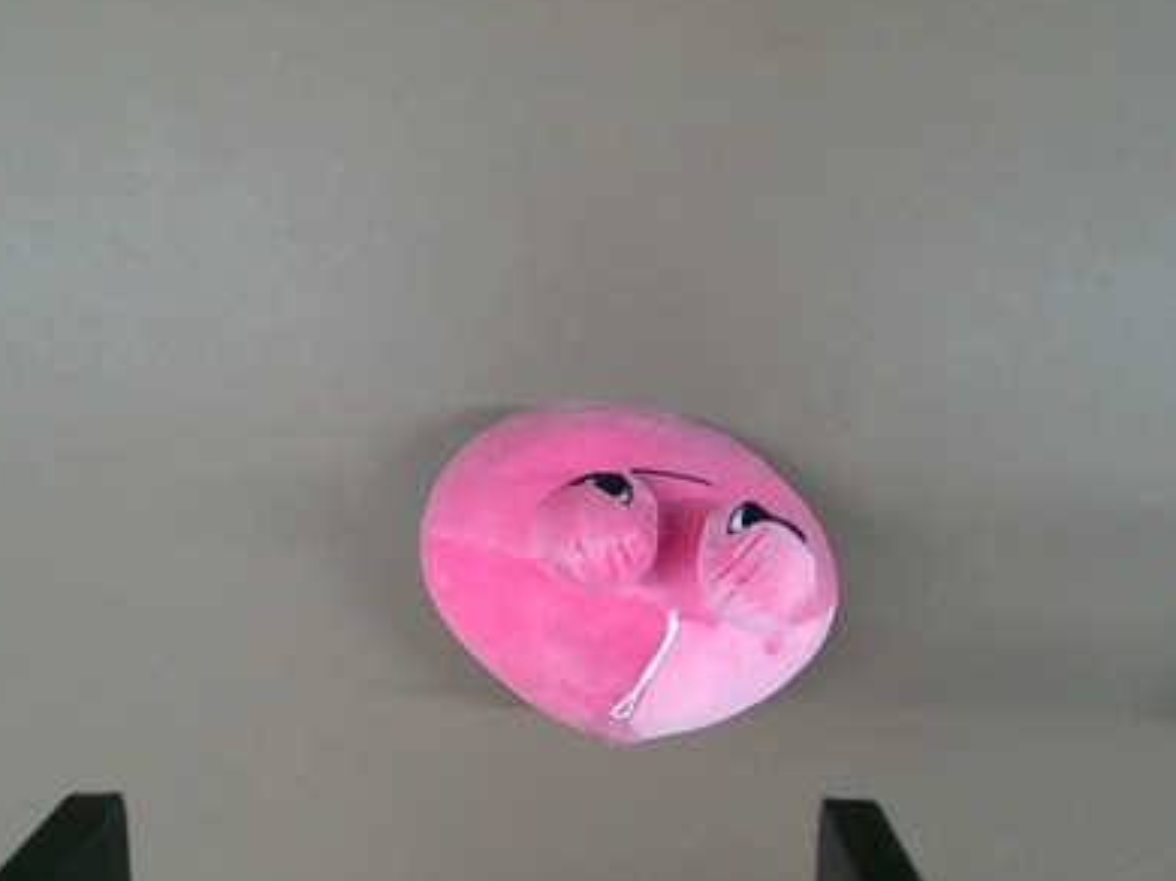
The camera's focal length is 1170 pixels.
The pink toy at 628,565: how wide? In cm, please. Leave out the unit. 16.8
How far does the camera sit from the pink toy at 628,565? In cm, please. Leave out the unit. 42.5
